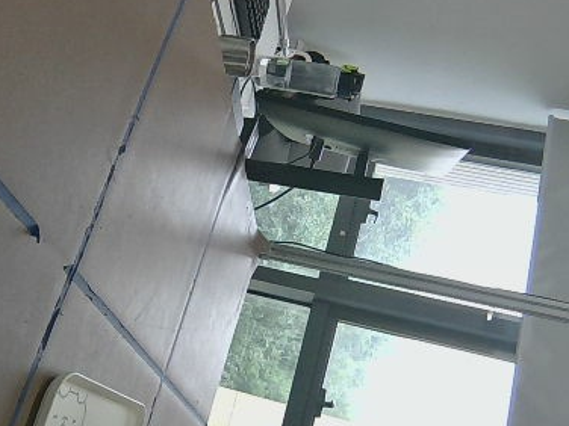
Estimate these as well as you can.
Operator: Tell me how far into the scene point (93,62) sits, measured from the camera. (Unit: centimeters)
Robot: 59.2 cm.
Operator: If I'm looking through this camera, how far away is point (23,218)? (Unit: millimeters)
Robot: 524 mm.
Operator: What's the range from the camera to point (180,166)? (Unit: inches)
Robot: 34.8 in.
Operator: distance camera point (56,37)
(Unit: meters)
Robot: 0.528 m.
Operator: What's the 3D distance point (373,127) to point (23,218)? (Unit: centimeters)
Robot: 62.8 cm.
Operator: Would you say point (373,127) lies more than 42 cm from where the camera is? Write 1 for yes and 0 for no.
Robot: 1
